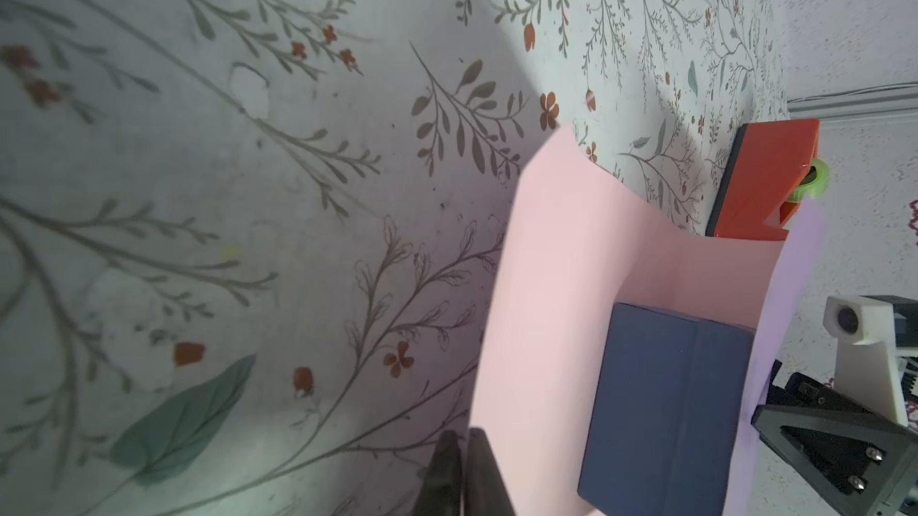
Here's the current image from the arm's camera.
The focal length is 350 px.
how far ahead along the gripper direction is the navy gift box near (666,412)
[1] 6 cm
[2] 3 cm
[1] 6 cm
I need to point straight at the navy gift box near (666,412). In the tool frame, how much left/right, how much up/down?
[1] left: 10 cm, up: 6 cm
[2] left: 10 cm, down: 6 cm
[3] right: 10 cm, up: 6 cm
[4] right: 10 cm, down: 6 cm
[4] right: 10 cm, down: 6 cm
